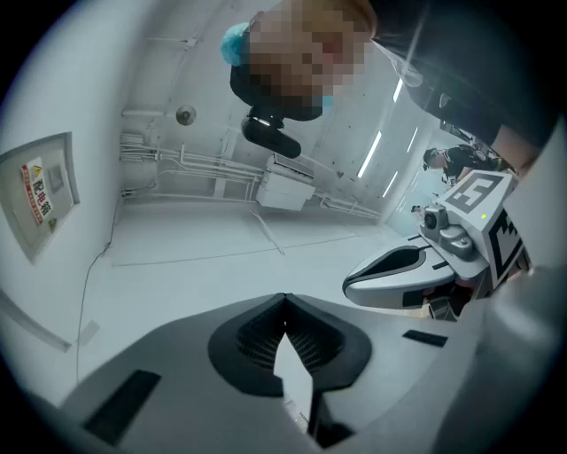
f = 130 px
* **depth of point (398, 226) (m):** 5.10
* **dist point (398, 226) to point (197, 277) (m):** 7.33
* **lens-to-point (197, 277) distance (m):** 0.93
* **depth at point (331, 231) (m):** 2.77
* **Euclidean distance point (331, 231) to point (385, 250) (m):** 2.78
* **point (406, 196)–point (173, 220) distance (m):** 7.87
